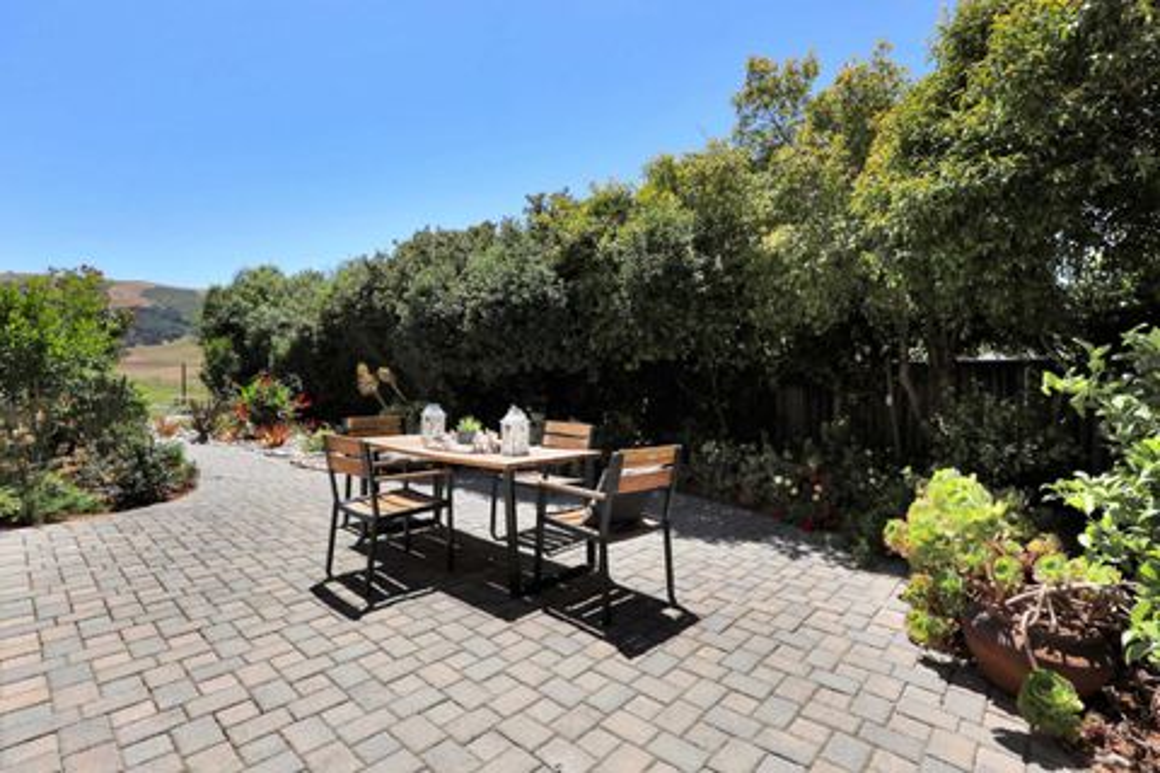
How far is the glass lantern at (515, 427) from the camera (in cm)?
379.9
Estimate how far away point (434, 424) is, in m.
4.344
